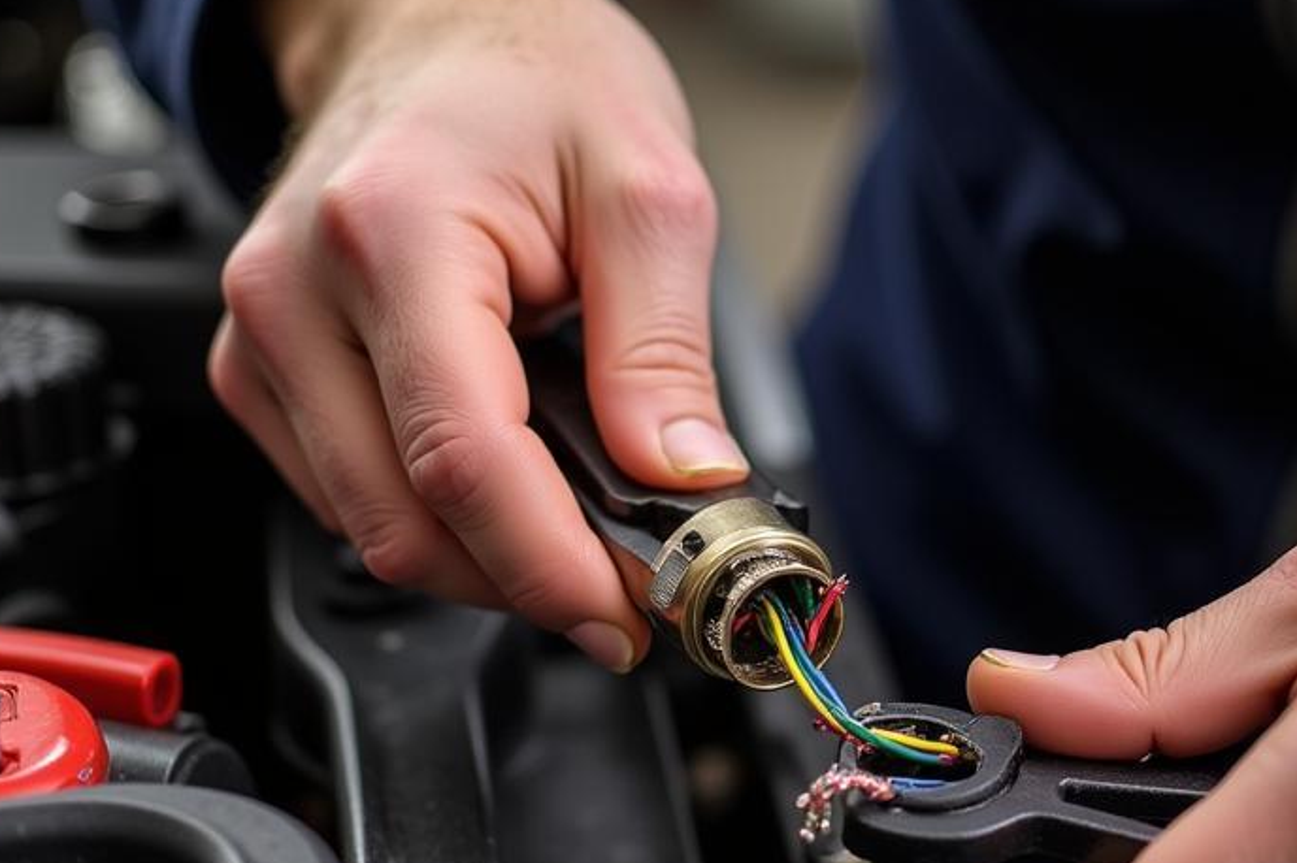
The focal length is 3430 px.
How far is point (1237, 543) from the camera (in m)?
0.85
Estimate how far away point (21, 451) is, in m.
0.73
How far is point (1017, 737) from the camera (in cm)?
61.2
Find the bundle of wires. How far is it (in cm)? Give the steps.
Location: (834, 701)
Edges: (760, 617), (935, 765)
Apparent span = sqrt((935 - 760)^2 + (765 - 617)^2) = 229 px
Physical span: about 4.2 cm
Depth = focal length * physical span / apparent span = 3430 * 4.2 / 229 = 62.9 cm
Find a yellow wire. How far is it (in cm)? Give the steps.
Location: (828, 711)
Edges: (760, 609), (956, 760)
Apparent span = sqrt((956 - 760)^2 + (760 - 609)^2) = 247 px
Physical span: about 4.6 cm
Depth = focal length * physical span / apparent span = 3430 * 4.6 / 247 = 63.9 cm
